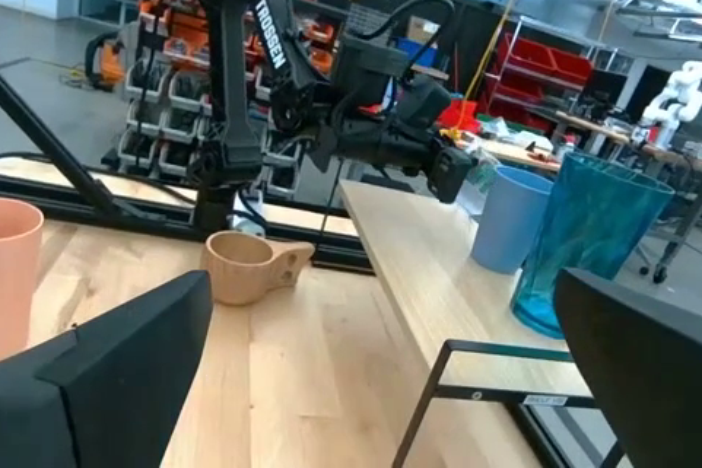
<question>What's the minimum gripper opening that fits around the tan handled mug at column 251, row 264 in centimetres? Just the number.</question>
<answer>7.9</answer>
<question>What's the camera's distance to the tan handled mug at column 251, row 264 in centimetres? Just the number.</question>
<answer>56.0</answer>
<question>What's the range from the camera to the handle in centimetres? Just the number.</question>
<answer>63.1</answer>
